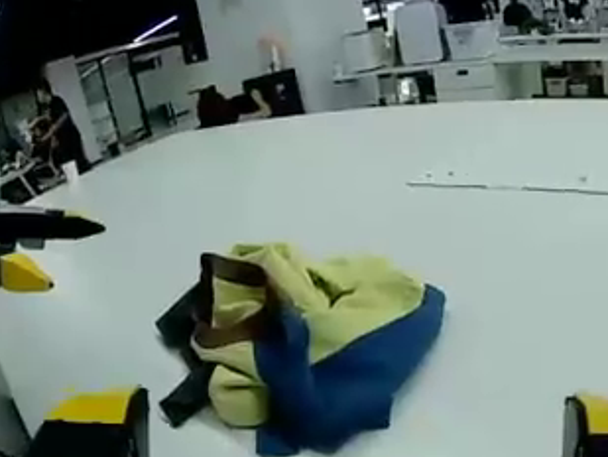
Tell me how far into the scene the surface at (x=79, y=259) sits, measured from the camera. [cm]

Approximately 66.2 cm.

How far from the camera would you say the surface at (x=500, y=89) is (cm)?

The camera is 219.8 cm from the surface at (x=500, y=89).

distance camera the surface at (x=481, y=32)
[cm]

It's roughly 207.4 cm from the lens.

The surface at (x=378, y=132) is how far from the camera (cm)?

The surface at (x=378, y=132) sits about 94.9 cm away.

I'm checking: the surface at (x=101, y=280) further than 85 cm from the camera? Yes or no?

no

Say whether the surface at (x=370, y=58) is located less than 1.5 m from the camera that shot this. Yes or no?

no

